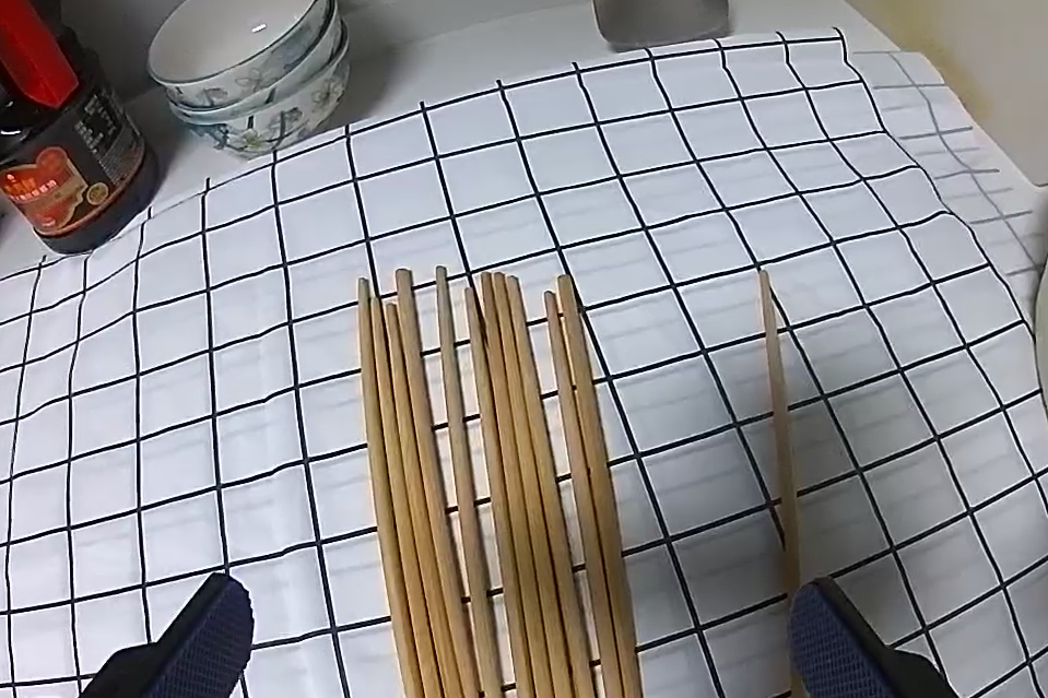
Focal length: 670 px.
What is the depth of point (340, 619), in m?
0.258
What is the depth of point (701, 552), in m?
0.262
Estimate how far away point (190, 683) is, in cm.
8.3
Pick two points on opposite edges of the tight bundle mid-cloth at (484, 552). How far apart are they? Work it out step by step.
Actual size ≈ 9.8 cm
Edge pixels: (383, 568), (619, 533)
Size in the image = √((619 − 383)² + (568 − 533)²) = 239 px
